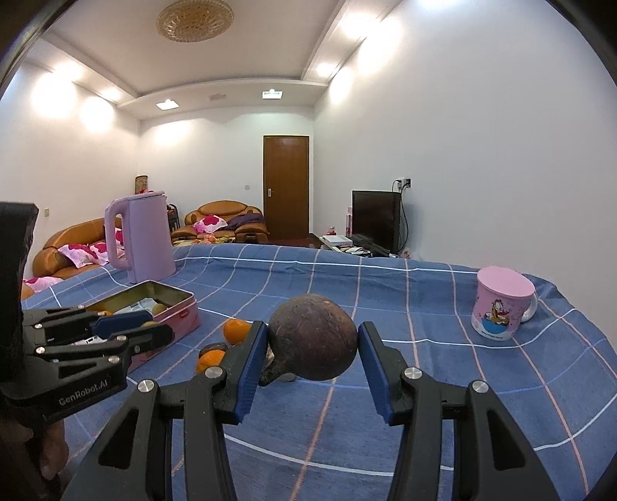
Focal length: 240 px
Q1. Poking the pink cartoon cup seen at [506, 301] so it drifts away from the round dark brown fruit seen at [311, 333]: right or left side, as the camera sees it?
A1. left

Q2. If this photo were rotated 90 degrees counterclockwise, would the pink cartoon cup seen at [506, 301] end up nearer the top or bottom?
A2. top

